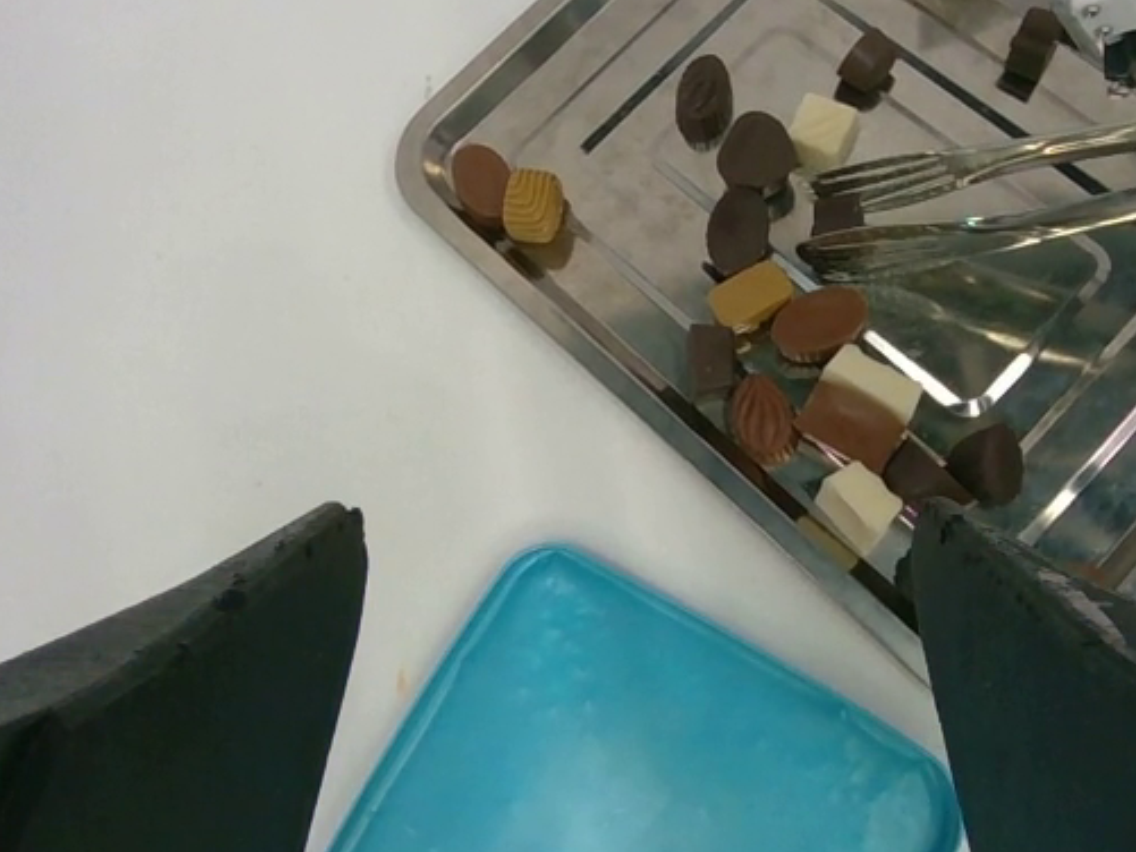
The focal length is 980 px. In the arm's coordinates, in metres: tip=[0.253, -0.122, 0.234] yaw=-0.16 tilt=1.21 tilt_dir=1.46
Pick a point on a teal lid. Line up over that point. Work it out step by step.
Teal lid: at (624, 803)
Going straight down, the gripper lands at: (724, 638)
Offset right in the picture ≈ -0.038 m
Offset up in the picture ≈ -0.056 m
Picture right, in the arm's axes = (cos(yaw), sin(yaw)) = (cos(-0.16), sin(-0.16)) = (0.987, -0.159)
Picture up, in the arm's axes = (-sin(yaw), cos(yaw)) = (0.159, 0.987)
Move = offset right * picture right + offset up * picture up = -0.038 * (0.987, -0.159) + (-0.056) * (0.159, 0.987) = (-0.046, -0.049) m
New position = tip + move = (0.253, -0.122) + (-0.046, -0.049) = (0.207, -0.171) m
Length of the move = sqrt((-0.046)^2 + (-0.049)^2) = 0.067 m
Lined up to begin with (within 0.02 m)? 0.067 >= 0.02, so no
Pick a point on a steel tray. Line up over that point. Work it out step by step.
Steel tray: at (1055, 336)
Going straight down, the gripper lands at: (724, 638)
Offset right in the picture ≈ 0.130 m
Offset up in the picture ≈ 0.110 m
Picture right, in the arm's axes = (cos(yaw), sin(yaw)) = (cos(-0.16), sin(-0.16)) = (0.987, -0.159)
Picture up, in the arm's axes = (-sin(yaw), cos(yaw)) = (0.159, 0.987)
Move = offset right * picture right + offset up * picture up = 0.130 * (0.987, -0.159) + 0.110 * (0.159, 0.987) = (0.146, 0.088) m
New position = tip + move = (0.253, -0.122) + (0.146, 0.088) = (0.399, -0.034) m
Length of the move = sqrt(0.146^2 + 0.088^2) = 0.170 m
Lined up to begin with (within 0.02 m)? 0.170 >= 0.02, so no
